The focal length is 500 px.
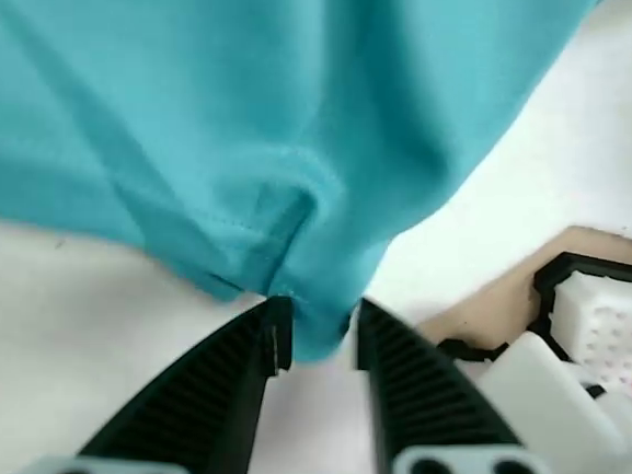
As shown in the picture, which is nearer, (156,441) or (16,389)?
(156,441)

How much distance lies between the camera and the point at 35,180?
11.3 cm

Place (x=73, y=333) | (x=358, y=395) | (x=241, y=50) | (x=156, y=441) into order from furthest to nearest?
1. (x=358, y=395)
2. (x=73, y=333)
3. (x=241, y=50)
4. (x=156, y=441)

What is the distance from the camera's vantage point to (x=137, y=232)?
12.7 cm

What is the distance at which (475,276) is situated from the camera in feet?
0.580

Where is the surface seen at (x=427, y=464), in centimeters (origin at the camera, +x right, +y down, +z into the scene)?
(1.7, 3.5, 7.7)

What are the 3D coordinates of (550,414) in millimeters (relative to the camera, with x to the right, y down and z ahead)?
(68, 52, 147)

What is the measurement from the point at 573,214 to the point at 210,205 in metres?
0.123

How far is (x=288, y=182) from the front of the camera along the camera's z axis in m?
0.125

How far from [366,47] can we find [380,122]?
18 millimetres

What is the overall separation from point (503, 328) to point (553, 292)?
0.084ft

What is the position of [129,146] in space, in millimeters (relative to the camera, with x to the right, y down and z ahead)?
(-43, -21, 114)

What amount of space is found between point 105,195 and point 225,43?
0.151ft

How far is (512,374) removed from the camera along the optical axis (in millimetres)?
164

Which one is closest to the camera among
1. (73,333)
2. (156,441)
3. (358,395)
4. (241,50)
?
(156,441)

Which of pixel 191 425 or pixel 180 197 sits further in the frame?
pixel 180 197

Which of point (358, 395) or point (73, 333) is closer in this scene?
point (73, 333)

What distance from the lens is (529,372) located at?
15.9cm

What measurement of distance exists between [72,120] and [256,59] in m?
0.043

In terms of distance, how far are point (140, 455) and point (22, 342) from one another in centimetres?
9.0

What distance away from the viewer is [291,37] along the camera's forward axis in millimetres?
108

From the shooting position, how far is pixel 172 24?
0.341 ft

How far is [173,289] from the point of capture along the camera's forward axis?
0.488ft
